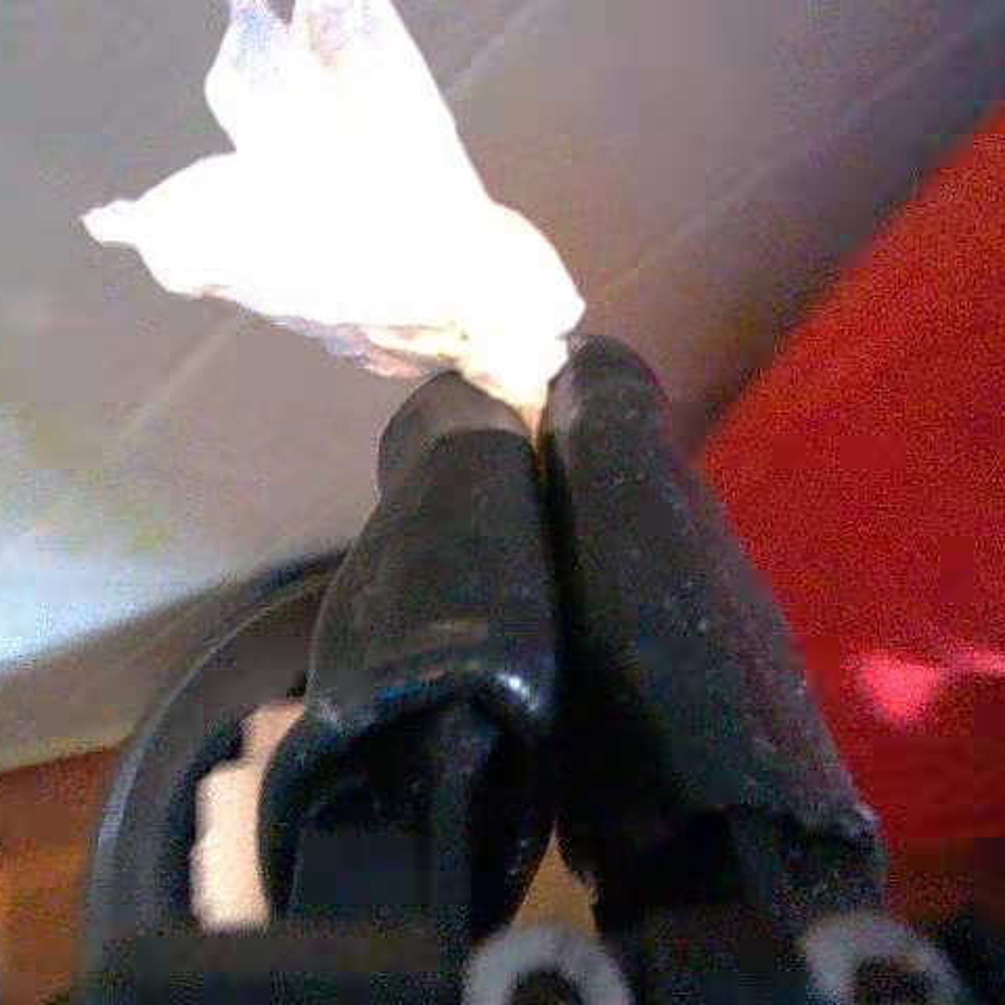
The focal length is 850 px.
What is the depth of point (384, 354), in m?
0.088
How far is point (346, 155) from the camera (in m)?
0.088
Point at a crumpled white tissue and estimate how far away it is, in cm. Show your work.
Pixel: (350, 220)
Endpoints: (306, 334), (418, 50)
Span in pixels = sqrt((418 - 306)**2 + (334 - 50)**2) = 305 px
Real span ~ 3.4 cm
Depth = focal length * real span / span in pixels = 850 * 3.4 / 305 = 9.5 cm
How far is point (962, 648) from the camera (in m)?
0.253
